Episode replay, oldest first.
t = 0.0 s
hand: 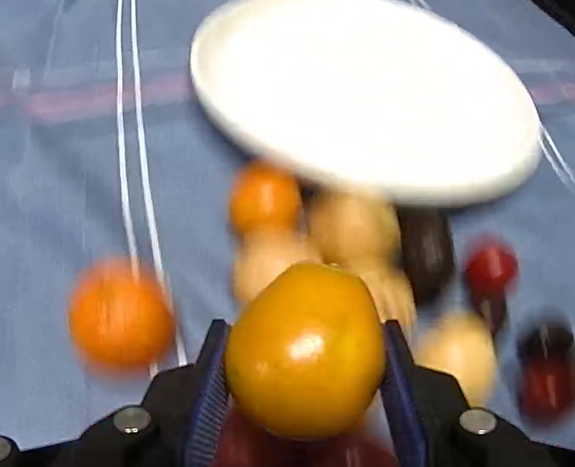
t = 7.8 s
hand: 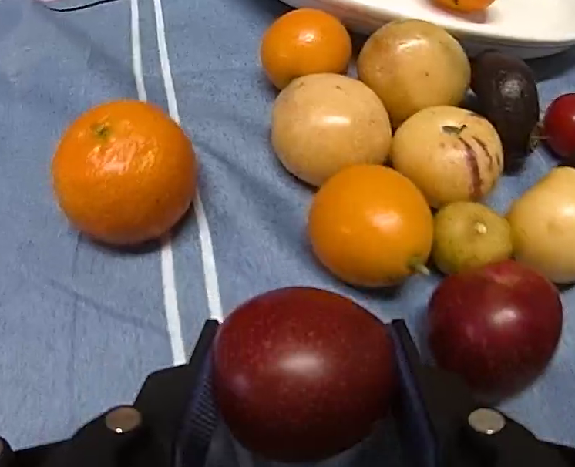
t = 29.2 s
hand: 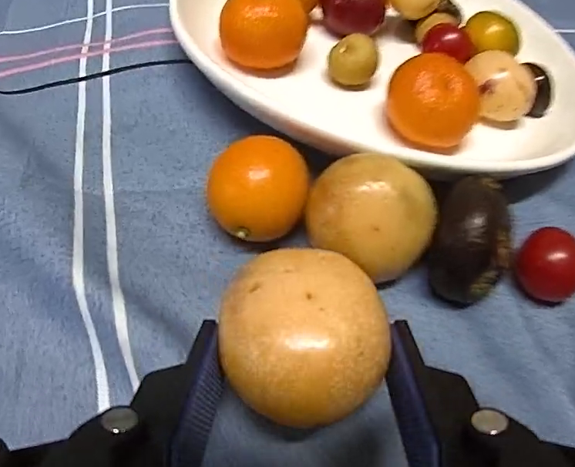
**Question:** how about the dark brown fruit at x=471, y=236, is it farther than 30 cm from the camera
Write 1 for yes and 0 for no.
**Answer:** 0

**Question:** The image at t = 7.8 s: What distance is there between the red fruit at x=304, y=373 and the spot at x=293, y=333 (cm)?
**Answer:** Measured in 3D, the distance from the red fruit at x=304, y=373 to the spot at x=293, y=333 is 0.9 cm.

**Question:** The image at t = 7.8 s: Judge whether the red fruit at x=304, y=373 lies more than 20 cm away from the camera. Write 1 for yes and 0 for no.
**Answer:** 0

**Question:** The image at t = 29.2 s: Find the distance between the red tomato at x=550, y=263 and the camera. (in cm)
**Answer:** The red tomato at x=550, y=263 sits 16.4 cm from the camera.

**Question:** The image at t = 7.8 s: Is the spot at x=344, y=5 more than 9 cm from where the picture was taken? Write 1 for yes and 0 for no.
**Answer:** 1

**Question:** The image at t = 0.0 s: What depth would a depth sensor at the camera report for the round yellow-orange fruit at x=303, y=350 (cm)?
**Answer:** The round yellow-orange fruit at x=303, y=350 has a depth from the camera of 9.6 cm.

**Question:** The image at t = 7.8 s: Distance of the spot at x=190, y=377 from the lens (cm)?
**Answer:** Relative to the camera, the spot at x=190, y=377 sits at a depth of 9.5 cm.

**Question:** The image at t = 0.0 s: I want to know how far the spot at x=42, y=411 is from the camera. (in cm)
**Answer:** Along the camera's viewing axis, the spot at x=42, y=411 is 17.5 cm out.

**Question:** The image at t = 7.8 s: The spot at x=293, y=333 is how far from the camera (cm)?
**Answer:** The camera sees the spot at x=293, y=333 at a depth of 9.5 cm.

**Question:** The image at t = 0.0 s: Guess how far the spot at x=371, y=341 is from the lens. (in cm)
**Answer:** The depth of the spot at x=371, y=341 is 10.3 cm.

